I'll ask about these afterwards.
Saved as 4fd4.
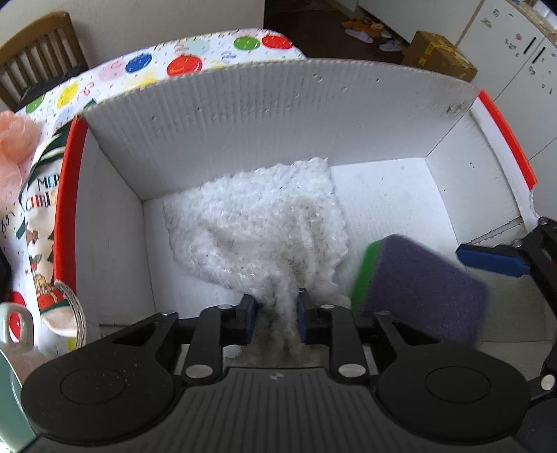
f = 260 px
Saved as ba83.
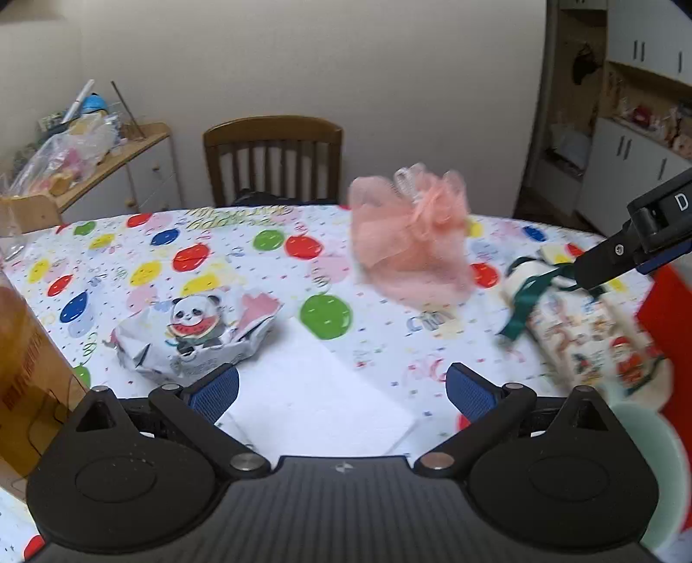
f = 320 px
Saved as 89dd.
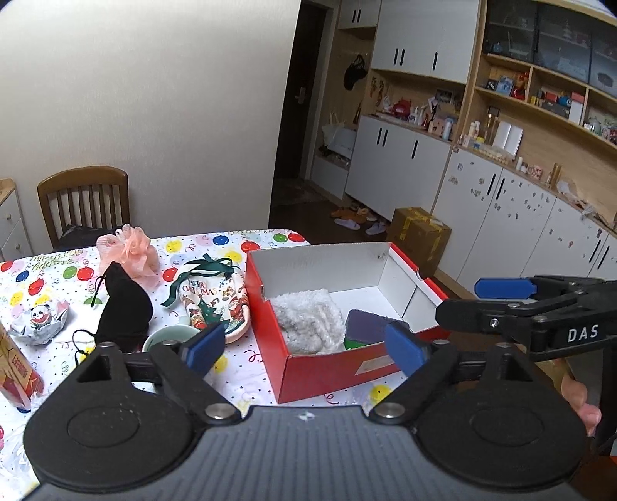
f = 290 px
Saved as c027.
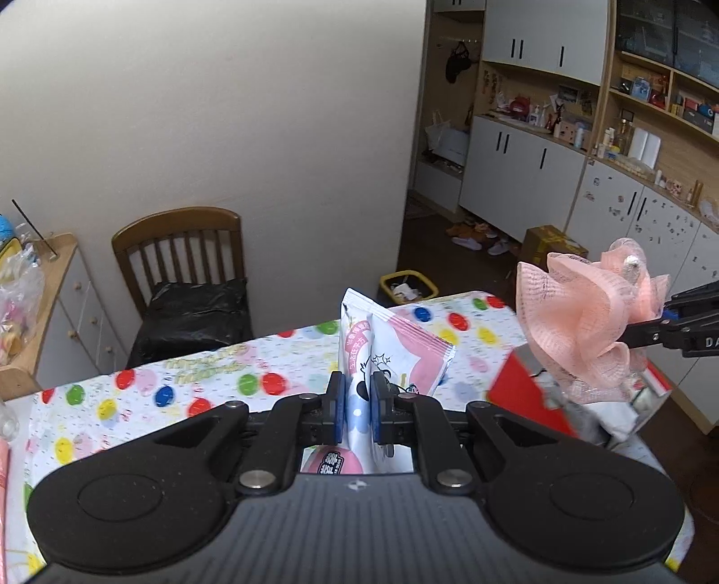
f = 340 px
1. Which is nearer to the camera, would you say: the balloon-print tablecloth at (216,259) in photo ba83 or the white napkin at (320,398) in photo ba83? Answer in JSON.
{"value": "white napkin"}
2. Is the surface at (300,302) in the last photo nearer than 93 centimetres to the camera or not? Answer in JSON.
{"value": false}
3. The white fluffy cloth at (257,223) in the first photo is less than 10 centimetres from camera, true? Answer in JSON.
{"value": false}
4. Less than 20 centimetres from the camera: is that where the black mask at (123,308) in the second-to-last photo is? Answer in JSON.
{"value": false}
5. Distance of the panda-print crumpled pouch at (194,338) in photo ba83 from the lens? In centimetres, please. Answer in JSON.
{"value_cm": 21.4}
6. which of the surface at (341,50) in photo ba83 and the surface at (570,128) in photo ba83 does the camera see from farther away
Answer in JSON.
{"value": "surface at (570,128) in photo ba83"}
